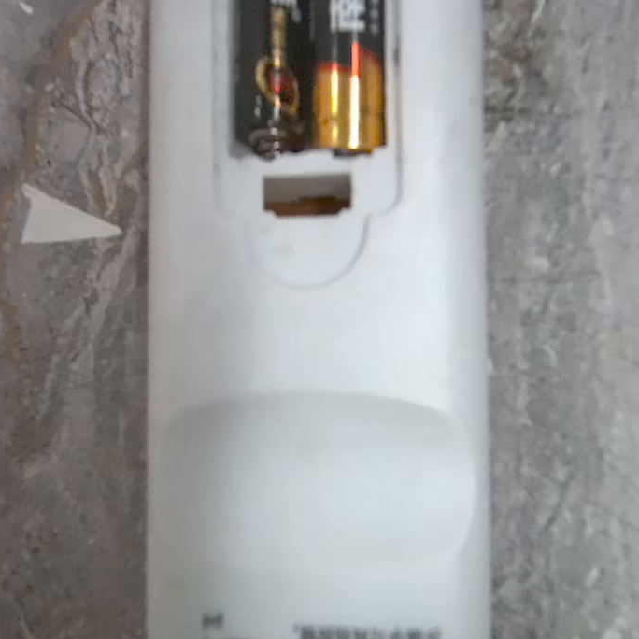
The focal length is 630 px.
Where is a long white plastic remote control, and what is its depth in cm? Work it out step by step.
Position in the image: (316, 460)
Endpoints: (149, 320), (487, 322)
Size in the image = √((487 - 149)² + (322 - 320)²) = 338 px
Physical size ≈ 4.6 cm
Distance from the camera = focal length · physical size / size in the image = 630 · 4.6 / 338 = 8.6 cm
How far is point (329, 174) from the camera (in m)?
0.08
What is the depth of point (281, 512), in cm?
8.3
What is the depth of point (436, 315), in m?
0.08
